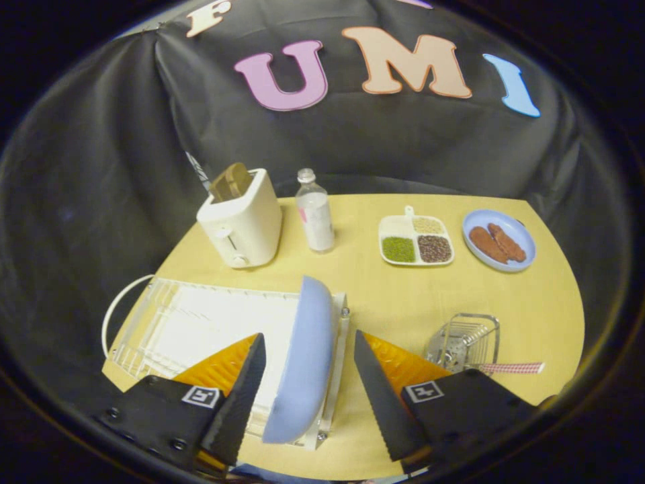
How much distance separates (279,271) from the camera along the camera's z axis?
445 mm

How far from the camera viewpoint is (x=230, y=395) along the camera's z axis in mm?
63

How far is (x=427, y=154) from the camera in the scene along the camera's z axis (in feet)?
1.945

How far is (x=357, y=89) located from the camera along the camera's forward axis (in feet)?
1.548

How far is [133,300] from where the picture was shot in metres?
0.482

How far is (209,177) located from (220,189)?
0.443m

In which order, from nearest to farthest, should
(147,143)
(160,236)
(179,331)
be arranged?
(179,331), (147,143), (160,236)

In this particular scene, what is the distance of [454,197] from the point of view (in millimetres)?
557

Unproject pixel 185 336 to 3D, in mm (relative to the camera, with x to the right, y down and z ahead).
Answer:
(-268, 212, 334)

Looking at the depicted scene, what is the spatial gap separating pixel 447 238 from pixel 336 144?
46.4cm

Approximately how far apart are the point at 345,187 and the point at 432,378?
75.5 centimetres

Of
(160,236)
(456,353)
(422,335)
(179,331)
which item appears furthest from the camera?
(160,236)

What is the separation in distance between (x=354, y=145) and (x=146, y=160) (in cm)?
69.8

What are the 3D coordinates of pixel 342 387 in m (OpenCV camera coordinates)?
(0.032, 0.242, 0.253)

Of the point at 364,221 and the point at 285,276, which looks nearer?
the point at 285,276

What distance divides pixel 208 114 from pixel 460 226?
0.855 m

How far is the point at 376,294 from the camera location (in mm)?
368

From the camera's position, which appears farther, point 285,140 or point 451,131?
point 285,140

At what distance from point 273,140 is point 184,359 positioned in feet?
2.429

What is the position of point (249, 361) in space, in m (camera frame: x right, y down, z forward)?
(-0.038, 0.073, 0.096)

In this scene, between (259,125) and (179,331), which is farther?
(259,125)

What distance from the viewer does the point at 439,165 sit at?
1.995 feet

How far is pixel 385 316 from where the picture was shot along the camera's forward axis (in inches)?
13.07
